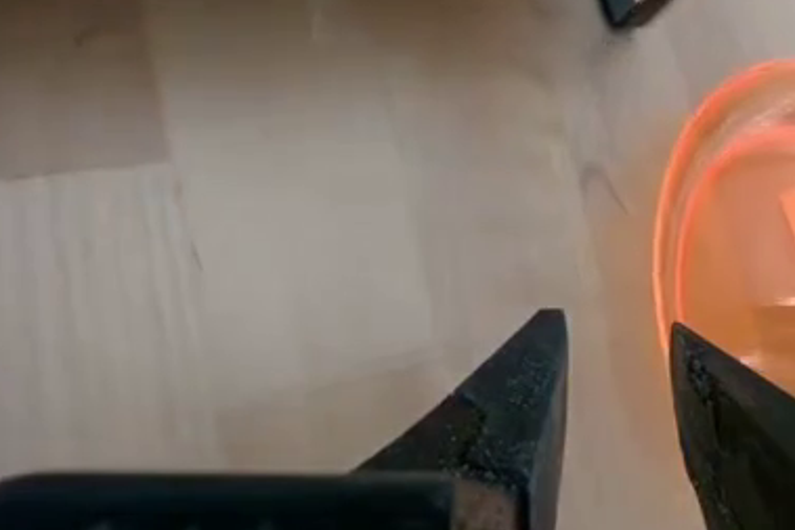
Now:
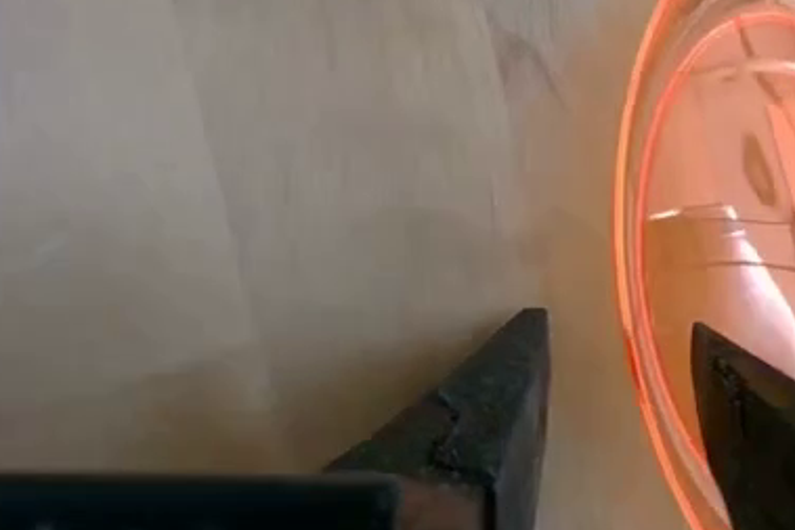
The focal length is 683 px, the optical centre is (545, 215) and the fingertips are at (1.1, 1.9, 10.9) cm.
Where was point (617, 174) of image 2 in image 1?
[655, 246]
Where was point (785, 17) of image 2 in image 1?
[788, 133]
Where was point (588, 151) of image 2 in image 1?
[640, 237]
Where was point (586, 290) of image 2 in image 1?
[641, 332]
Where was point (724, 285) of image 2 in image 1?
[756, 332]
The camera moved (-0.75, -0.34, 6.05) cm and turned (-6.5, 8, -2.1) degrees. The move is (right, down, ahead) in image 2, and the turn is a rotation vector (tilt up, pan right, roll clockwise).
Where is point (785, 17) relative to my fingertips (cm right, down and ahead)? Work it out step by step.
In image 1: (788, 133)
Lens distortion: small
Without the rotation = (788, 133) rotated by (6.5, -8, 2.1) degrees = (693, 65)
Disparity in x = 693 − 785 = -92 px
Pixels from centre = 693 − 545 = 148 px
Depth = (focal length × move right − pixels from centre × move ahead) / disparity = (683 × (-0.75) − 148 × 6.05) / (-92) = (-512.25 − 895.4) / (-92) = -1407.65 / (-92) = 15.3 cm
Right of the camera = (x − centre x) × depth / focal length = (785 − 545) × 15.3 / 683 = 5.4 cm
Down from the camera = (y − centre y) × depth / focal length = (17 − 215) × 15.3 / 683 = -4.4 cm
From the fingertips = (right, down, depth) − fingertips = (5.4, -4.4, 15.3) − (1.1, 1.9, 10.9) = (4.3, -6.3, 4.4) cm
Would the fingertips close on that exact spot? no
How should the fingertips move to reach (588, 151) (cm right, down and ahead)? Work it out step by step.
In image 1: (640, 237)
Lens distortion: small
Without the rotation = (640, 237) rotated by (6.5, -8, 2.1) degrees = (545, 161)
Disparity in x = 545 − 588 = -43 px
Pixels from centre = 545 − 545 = 0 px
Depth = (focal length × move right − pixels from centre × move ahead) / disparity = (683 × (-0.75) − 0 × 6.05) / (-43) = (-512.25 − 0) / (-43) = -512.25 / (-43) = 11.9 cm
Right of the camera = (x − centre x) × depth / focal length = (588 − 545) × 11.9 / 683 = 0.7 cm
Down from the camera = (y − centre y) × depth / focal length = (151 − 215) × 11.9 / 683 = -1.1 cm
From the fingertips = (right, down, depth) − fingertips = (0.7, -1.1, 11.9) − (1.1, 1.9, 10.9) = (-0.4, -3.0, 1.0) cm
Would the fingertips close on that exact spot? no
